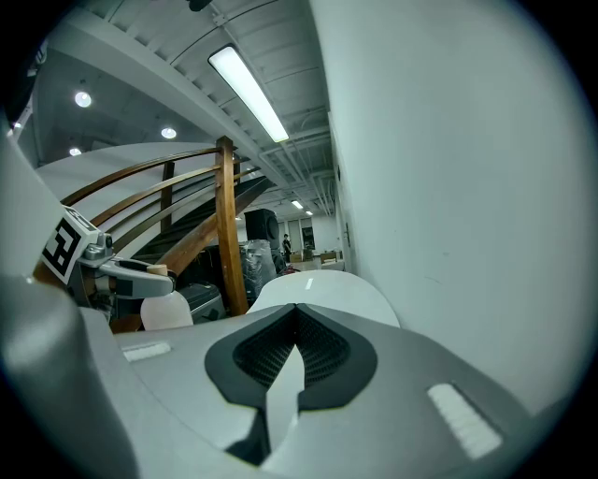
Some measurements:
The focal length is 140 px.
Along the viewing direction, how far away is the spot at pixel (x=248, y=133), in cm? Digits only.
156.6
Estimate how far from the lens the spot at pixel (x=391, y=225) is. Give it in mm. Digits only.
371
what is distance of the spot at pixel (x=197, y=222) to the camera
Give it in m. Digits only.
1.350
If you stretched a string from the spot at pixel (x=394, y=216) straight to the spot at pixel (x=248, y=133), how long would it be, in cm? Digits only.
202.9
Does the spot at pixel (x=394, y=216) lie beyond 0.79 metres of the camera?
no
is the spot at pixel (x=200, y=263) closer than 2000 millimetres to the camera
yes
